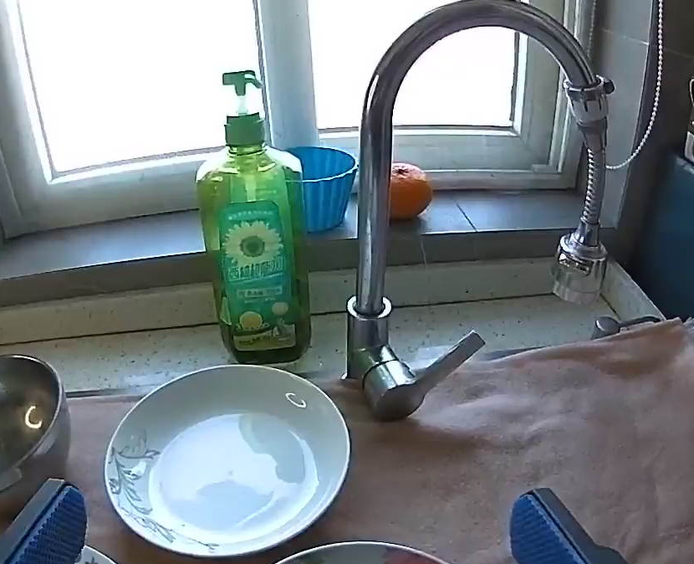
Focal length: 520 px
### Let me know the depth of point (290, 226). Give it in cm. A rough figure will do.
43 cm

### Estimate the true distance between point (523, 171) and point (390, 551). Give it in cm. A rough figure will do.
55 cm

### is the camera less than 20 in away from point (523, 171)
no

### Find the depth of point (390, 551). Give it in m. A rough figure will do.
0.28 m

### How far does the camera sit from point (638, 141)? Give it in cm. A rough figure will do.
53 cm

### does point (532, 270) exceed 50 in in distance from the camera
no

